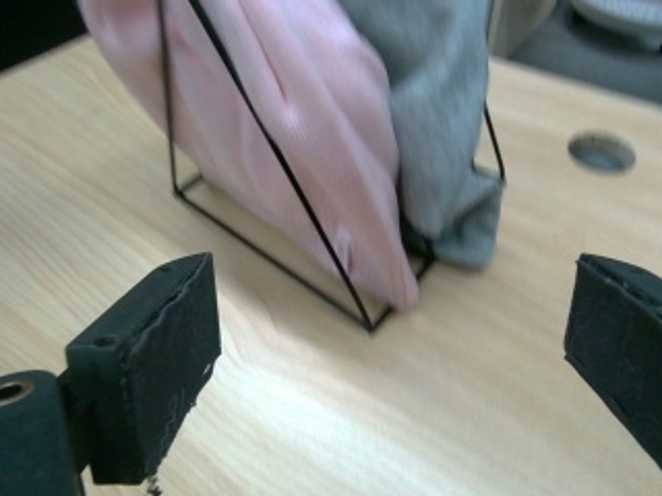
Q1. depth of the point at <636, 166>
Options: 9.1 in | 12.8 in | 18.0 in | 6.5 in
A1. 12.8 in

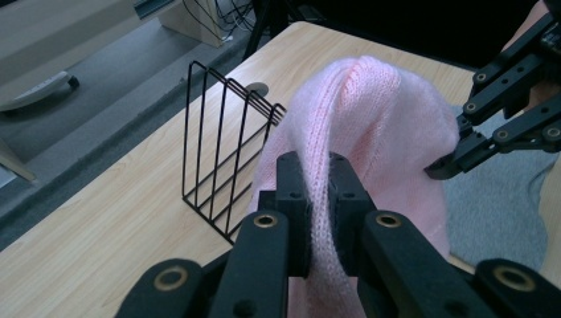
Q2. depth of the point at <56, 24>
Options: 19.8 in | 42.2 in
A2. 42.2 in

